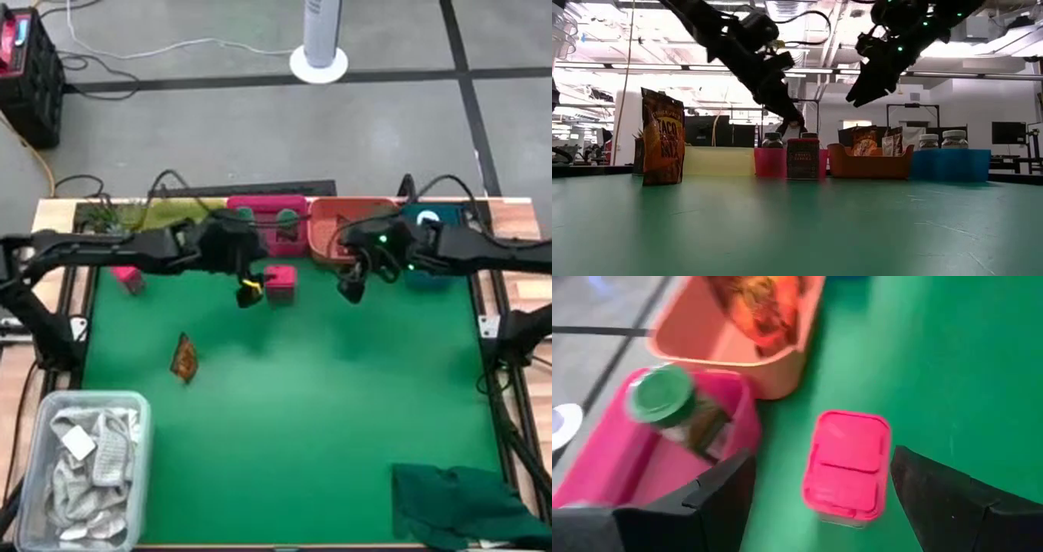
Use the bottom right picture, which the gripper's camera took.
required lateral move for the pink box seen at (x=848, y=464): Right.
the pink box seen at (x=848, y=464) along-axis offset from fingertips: 0.03 meters.
